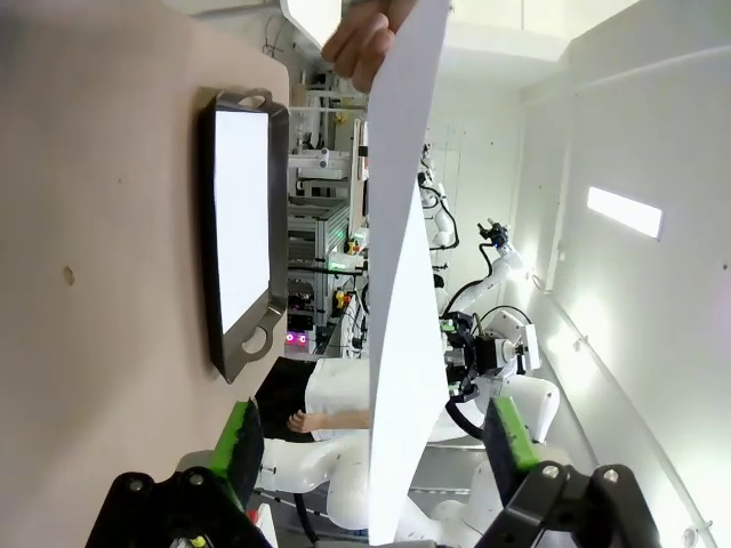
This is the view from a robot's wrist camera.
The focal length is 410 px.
(1) quick q: the point at (184,126) farther from cam than the point at (119,409)? Return a boolean.
Solution: True
(2) Along the viewing direction, how far away is the point at (505,169)? Answer in m.
Solution: 4.75
(3) How far from the camera would you say the point at (168,251) is? Answer in m.
Solution: 0.41
(4) Is the point at (593,255) more in the foreground than the point at (323,239)? Return a boolean.
Solution: False
